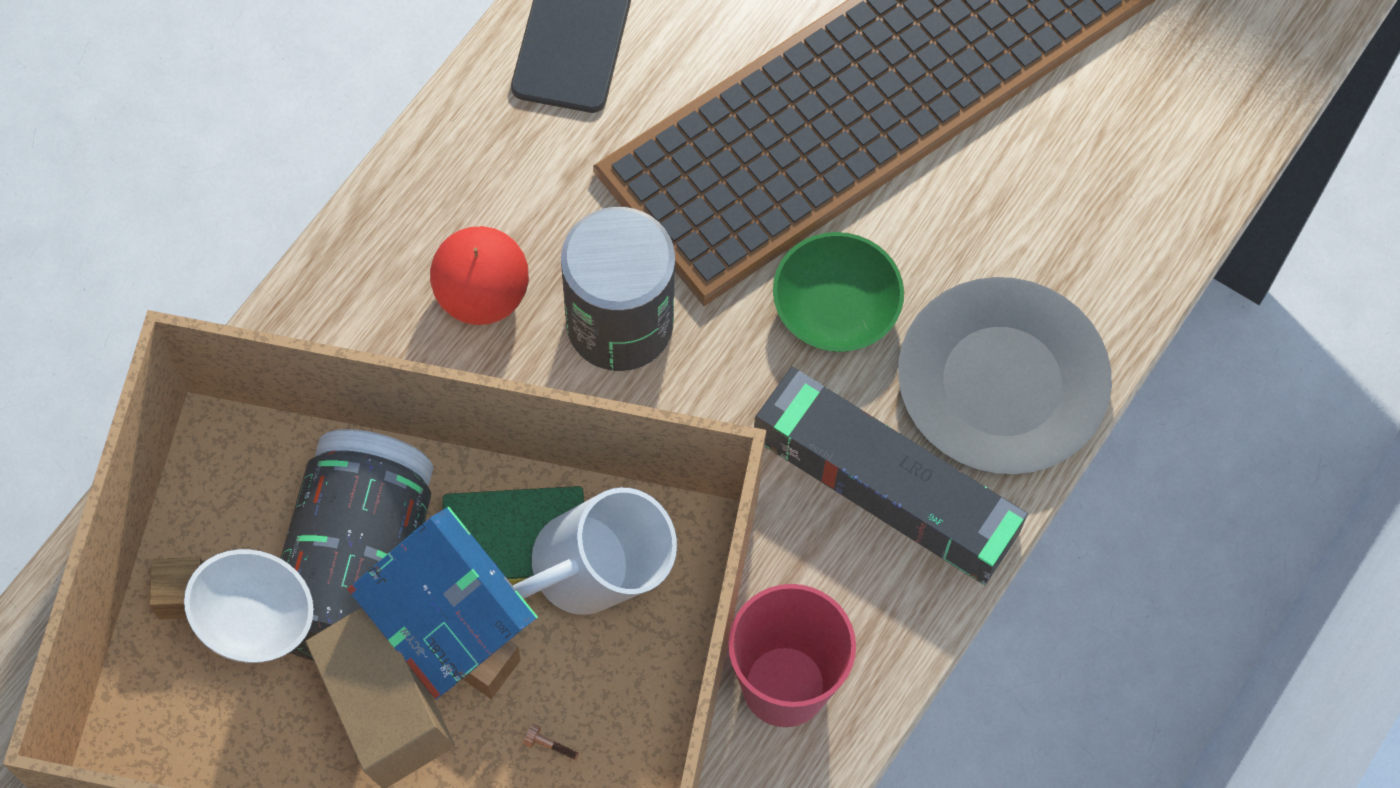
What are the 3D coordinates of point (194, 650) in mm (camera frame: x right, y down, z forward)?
(-328, 167, 1594)

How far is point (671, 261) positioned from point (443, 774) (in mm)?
360

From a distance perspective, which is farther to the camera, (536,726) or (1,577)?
(1,577)

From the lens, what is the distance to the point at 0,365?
2.565 metres

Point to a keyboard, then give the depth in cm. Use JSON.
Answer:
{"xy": [835, 121], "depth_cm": 173.5}

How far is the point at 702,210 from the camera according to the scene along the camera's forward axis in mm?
1707

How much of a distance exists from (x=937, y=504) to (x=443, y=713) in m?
0.347

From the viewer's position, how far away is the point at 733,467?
158.6cm

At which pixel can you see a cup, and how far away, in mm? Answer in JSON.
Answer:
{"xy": [791, 652], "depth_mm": 1599}

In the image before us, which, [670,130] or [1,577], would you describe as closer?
[670,130]

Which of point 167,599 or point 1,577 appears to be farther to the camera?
point 1,577

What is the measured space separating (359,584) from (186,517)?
0.677 feet

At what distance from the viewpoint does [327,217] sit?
67.65 inches

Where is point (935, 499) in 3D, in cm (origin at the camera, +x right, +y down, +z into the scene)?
(15.4, 6.9, 160.2)

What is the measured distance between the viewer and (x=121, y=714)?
5.173 feet

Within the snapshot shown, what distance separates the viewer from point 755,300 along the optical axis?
1700mm

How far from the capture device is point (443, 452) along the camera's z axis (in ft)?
5.412

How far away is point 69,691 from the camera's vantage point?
1.526 meters

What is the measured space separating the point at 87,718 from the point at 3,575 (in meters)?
0.955
